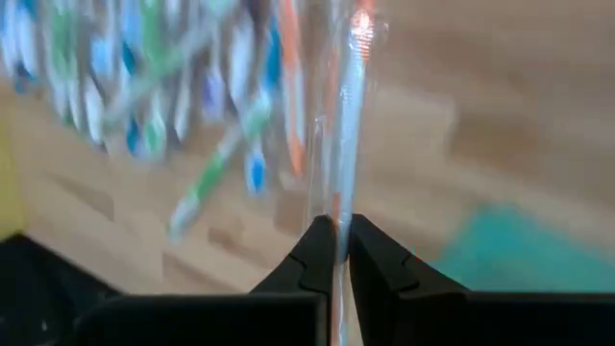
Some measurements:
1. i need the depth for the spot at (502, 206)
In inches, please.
7.3 in.
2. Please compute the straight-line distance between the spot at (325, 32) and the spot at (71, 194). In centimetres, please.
34.5 cm.
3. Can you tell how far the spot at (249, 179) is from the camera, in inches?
9.8 in.
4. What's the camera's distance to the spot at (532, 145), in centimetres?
17.0 cm.
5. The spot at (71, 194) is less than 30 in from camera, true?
Yes.
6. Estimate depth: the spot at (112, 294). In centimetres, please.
38.4 cm.
